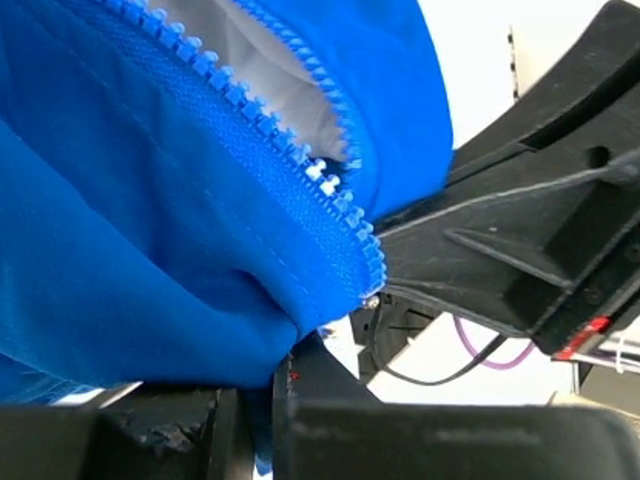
What's the camera's distance to the surface at 113,37? Answer in a sentence. Answer: In camera coordinates, the surface at 113,37 has a depth of 0.104 m.
What's the camera's distance to the surface at 154,215? Answer in a sentence. Answer: In camera coordinates, the surface at 154,215 has a depth of 0.106 m.
What's the camera's distance to the surface at 378,324? Answer in a sentence. Answer: In camera coordinates, the surface at 378,324 has a depth of 0.461 m.
What's the camera's distance to the surface at 586,142? Answer in a sentence. Answer: In camera coordinates, the surface at 586,142 has a depth of 0.173 m.
What's the camera's distance to the surface at 293,246? Answer in a sentence. Answer: In camera coordinates, the surface at 293,246 has a depth of 0.104 m.
What's the camera's distance to the surface at 182,96? Answer in a sentence. Answer: In camera coordinates, the surface at 182,96 has a depth of 0.104 m.
